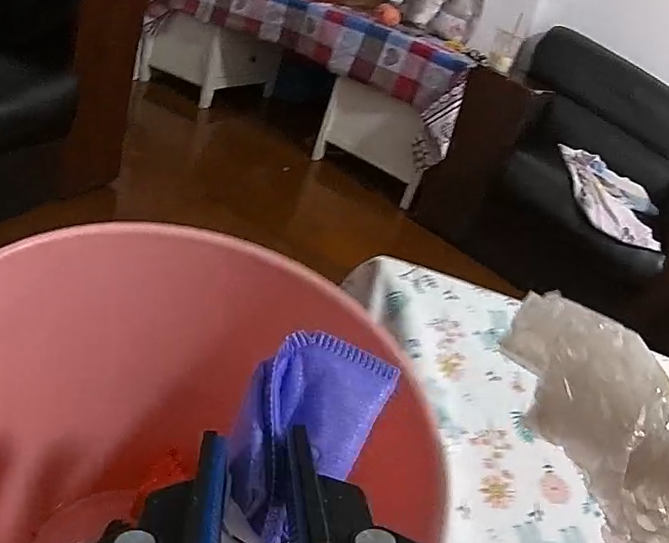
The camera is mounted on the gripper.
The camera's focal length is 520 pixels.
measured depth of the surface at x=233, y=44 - 183.6 cm
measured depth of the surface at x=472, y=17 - 175.9 cm
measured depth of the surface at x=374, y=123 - 163.8 cm
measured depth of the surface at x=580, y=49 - 164.2 cm
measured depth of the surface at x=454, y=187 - 149.5 cm
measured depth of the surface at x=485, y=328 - 34.0 cm
